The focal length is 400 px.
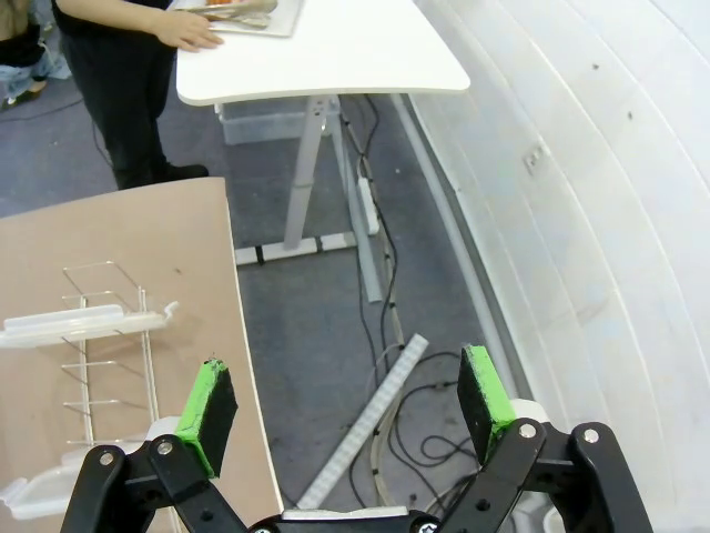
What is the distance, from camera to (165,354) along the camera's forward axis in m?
0.44

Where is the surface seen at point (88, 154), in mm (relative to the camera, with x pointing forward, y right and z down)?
(1535, -1277, -556)

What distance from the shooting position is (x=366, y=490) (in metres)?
1.28

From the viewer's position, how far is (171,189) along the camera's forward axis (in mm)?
538

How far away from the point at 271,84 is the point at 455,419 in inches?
51.73

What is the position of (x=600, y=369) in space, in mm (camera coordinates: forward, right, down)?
(1154, 803, 320)

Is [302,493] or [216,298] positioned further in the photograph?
[302,493]

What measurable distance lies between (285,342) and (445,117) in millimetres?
1253

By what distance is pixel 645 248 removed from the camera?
94.6 centimetres

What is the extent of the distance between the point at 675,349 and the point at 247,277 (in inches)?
59.06

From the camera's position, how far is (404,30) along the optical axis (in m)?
0.90

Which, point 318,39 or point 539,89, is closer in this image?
point 318,39

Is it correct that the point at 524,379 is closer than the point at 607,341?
No

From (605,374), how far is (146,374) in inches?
51.23

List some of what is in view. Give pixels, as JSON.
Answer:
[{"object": "wire rack", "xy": [105, 356]}]

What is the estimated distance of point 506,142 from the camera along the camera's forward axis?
144.2 cm

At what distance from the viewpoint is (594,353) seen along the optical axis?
1179mm

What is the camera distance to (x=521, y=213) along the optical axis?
4.718ft
